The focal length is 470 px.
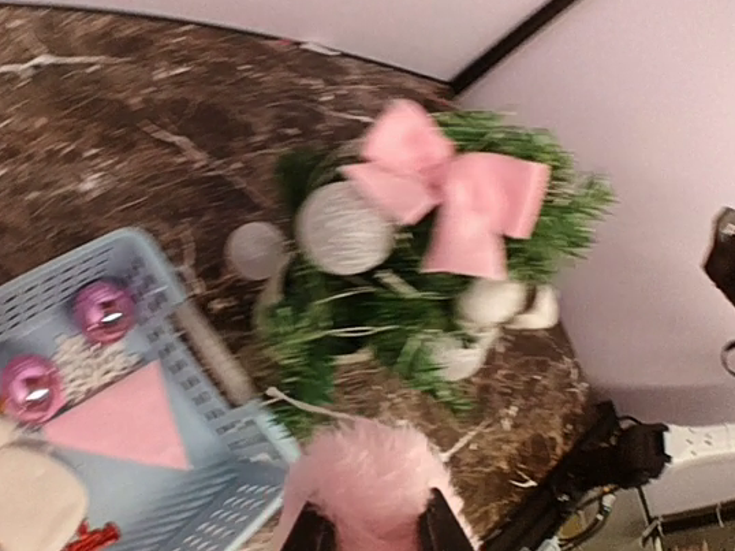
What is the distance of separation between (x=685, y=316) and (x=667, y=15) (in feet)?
1.763

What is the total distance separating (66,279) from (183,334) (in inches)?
3.59

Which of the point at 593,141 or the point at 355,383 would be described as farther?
the point at 593,141

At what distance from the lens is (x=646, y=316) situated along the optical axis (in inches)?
29.28

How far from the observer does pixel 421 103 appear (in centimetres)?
78.9

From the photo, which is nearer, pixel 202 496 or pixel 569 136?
pixel 202 496

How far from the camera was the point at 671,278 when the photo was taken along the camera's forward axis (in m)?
0.703

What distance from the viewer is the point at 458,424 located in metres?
0.528

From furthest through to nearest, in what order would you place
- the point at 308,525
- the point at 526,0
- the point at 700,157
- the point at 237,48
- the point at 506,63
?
the point at 506,63
the point at 526,0
the point at 700,157
the point at 237,48
the point at 308,525

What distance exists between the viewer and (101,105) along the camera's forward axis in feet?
1.291

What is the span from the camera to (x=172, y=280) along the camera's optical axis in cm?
29.4

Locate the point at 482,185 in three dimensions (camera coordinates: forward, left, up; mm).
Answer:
(234, -60, 46)

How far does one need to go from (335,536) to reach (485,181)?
198 millimetres

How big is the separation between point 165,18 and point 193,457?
1.734 ft

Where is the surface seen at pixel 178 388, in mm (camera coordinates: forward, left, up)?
(340, 148, -90)

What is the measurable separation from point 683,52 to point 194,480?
3.026 ft

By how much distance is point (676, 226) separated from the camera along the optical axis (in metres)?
0.686

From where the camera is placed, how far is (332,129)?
0.603m

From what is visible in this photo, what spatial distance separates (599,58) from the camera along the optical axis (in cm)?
74.0

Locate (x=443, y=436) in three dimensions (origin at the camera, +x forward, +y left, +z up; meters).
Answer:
(0.504, -0.085, -0.182)

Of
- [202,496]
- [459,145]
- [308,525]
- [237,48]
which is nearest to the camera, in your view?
[308,525]

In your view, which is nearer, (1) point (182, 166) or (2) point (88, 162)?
(2) point (88, 162)

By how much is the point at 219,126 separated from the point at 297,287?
0.955 feet
